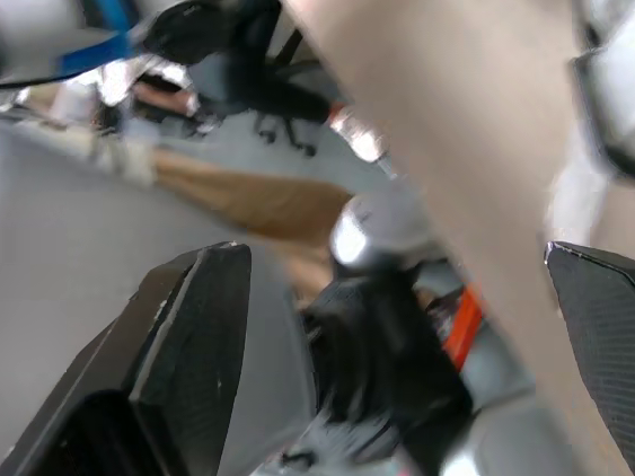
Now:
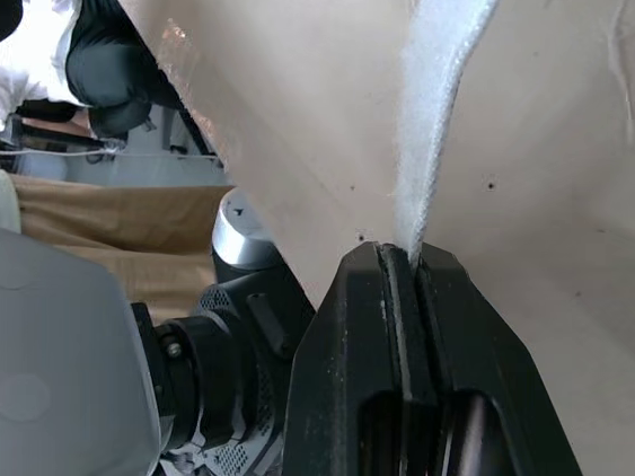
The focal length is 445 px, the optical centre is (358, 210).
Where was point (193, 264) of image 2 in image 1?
[290, 252]
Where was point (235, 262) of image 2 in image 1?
[358, 262]
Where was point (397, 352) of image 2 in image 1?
on the gripper
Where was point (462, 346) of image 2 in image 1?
on the gripper
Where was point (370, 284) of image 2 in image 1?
on the gripper
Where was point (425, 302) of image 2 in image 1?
on the gripper
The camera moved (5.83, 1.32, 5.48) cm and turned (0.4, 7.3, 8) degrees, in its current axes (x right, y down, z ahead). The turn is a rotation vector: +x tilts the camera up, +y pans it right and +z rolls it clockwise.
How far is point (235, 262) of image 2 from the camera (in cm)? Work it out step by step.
In image 1: (358, 262)
Lens distortion: small
Without the rotation = (358, 262) rotated by (-0.4, -7.3, -8) degrees = (309, 269)
Parallax in x = 309 - 235 = 74 px
Pixels from centre = 309 - 358 = -49 px
Depth = (focal length × move right - pixels from centre × move ahead) / parallax = (445 × 5.83 - (-49) × 5.48) / 74 = (2594.35 - (-268.52)) / 74 = 2862.87 / 74 = 38.7 cm
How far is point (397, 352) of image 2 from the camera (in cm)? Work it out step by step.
In image 1: it moves with the camera, so can't triangulate
Depth by eye ≈ 6.2 cm
